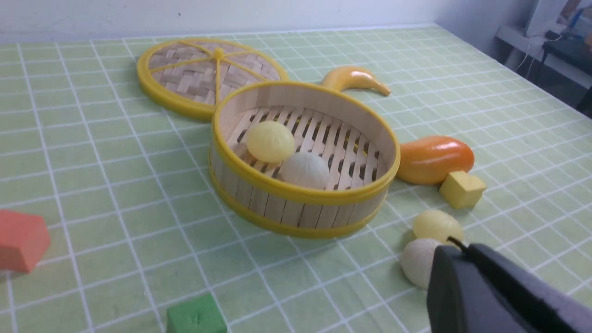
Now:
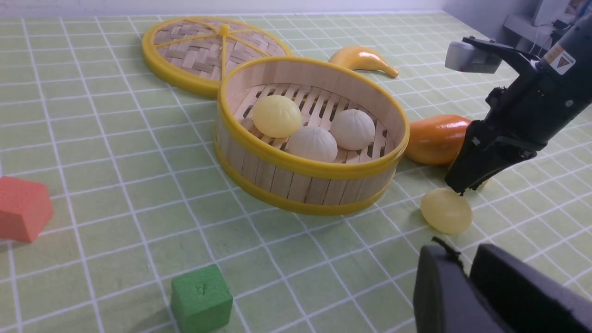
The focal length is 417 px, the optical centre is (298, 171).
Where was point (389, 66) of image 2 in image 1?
[381, 85]
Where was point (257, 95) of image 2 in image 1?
[251, 119]
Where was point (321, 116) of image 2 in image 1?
[314, 138]
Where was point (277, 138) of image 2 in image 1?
[270, 163]
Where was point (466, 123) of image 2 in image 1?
[456, 144]
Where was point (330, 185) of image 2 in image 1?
[322, 210]
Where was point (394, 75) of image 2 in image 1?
[386, 93]
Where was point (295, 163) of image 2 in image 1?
[288, 189]
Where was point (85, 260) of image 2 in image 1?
[82, 289]
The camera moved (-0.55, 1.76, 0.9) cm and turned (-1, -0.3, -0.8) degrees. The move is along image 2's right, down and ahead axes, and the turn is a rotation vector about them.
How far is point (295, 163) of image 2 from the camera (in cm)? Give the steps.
Same point in image 1: (288, 189)
Lens distortion: small
Corrected for the turn = (288, 189) rotated by (1, 0.3, 0.8) degrees = (290, 182)
Shift in y = 182 - 163 = 19 px
Pixels from centre = 182 - 171 = 11 px
Depth = (focal length * move down - pixels from centre * move ahead) / shift = (417 * 1.76 - 11 * 0.9) / 19 = (733.92 - 9.9) / 19 = 724.02 / 19 = 38.1 cm
